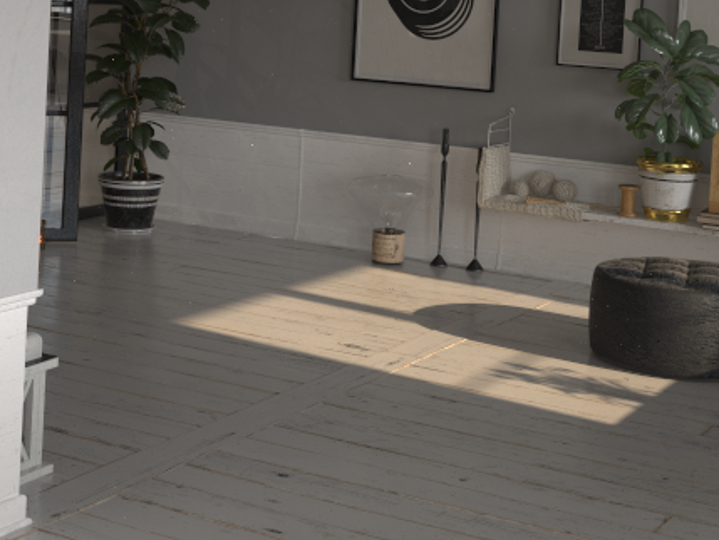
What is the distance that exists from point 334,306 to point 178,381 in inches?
55.4

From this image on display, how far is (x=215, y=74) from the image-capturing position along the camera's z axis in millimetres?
8195

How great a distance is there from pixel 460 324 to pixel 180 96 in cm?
229

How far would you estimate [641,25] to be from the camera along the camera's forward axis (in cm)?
659

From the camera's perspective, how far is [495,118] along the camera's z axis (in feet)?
24.4

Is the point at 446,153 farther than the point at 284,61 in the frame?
No

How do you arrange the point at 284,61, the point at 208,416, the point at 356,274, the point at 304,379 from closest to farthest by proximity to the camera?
the point at 208,416
the point at 304,379
the point at 356,274
the point at 284,61

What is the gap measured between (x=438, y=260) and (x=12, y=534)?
158 inches

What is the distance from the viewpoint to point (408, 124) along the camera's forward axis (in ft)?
25.2

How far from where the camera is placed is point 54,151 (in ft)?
24.5

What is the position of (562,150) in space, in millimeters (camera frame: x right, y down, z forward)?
(994, -587, 7284)

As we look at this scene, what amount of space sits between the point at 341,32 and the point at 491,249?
4.56 feet

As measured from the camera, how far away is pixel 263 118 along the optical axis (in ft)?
26.5

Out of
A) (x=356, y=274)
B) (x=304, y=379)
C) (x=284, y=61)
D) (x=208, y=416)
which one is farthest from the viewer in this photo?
(x=284, y=61)

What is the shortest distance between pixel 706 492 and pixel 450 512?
0.80m

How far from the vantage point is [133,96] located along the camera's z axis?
25.2 ft

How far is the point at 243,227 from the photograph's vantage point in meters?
8.22

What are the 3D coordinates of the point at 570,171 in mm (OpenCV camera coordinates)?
(1032, -480, 7279)

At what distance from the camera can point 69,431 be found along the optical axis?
15.1 ft

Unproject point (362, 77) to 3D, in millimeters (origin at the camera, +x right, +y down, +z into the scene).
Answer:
(19, -1001, 7724)

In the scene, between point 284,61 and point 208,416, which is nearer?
point 208,416

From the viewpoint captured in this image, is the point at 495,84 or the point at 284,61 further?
the point at 284,61

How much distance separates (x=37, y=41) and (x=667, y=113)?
411 cm
